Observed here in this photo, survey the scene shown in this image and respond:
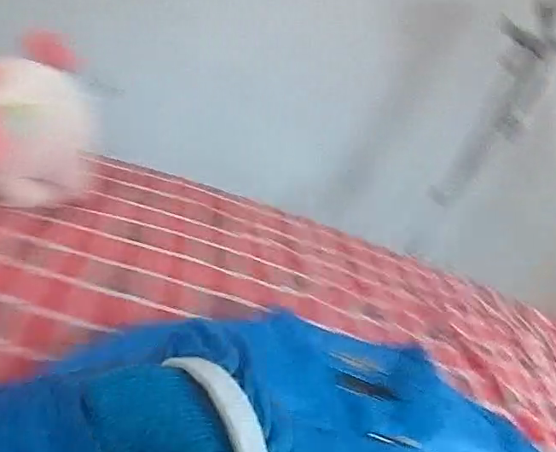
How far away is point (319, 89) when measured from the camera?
1.09 metres

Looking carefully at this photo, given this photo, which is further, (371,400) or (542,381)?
(542,381)

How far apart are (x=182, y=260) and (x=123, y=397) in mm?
437

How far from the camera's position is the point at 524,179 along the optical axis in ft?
3.94

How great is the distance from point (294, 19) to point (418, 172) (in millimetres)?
440

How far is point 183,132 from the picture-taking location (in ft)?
3.67

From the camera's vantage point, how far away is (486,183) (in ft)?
3.95

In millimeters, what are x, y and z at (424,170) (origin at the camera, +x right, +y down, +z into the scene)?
(337, -139, 1184)

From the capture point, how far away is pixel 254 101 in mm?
1098

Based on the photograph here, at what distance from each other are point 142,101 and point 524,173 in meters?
0.90

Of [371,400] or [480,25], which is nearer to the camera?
[371,400]

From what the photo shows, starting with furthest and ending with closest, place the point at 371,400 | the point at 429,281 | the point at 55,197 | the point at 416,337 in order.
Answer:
1. the point at 429,281
2. the point at 416,337
3. the point at 55,197
4. the point at 371,400

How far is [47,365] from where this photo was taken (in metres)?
0.34

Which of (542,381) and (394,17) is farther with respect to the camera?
(394,17)

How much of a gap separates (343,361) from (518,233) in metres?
0.97

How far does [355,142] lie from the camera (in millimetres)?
1152

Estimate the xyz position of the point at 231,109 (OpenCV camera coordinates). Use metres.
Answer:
(-0.093, -0.251, 1.103)

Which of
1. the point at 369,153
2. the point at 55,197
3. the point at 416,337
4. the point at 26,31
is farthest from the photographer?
the point at 369,153

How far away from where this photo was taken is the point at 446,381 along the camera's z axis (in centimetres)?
55.5

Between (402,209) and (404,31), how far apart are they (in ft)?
1.38

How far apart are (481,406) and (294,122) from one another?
75.0cm

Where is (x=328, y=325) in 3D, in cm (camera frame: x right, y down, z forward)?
(5.5, 10.4, 55.0)

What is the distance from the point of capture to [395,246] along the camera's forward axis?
4.158 ft
